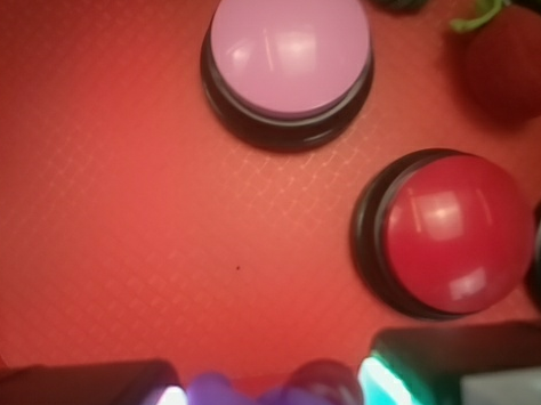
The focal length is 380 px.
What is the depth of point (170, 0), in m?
0.19
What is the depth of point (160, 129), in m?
0.19
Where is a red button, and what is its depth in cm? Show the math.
Position in the image: (457, 226)
Edge pixels: (418, 169), (497, 300)
Apparent span = sqrt((497 - 418)^2 + (300 - 169)^2) = 153 px
Physical span: about 7.1 cm
Distance = focal length * physical span / apparent span = 380 * 7.1 / 153 = 17.6 cm
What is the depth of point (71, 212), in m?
0.19
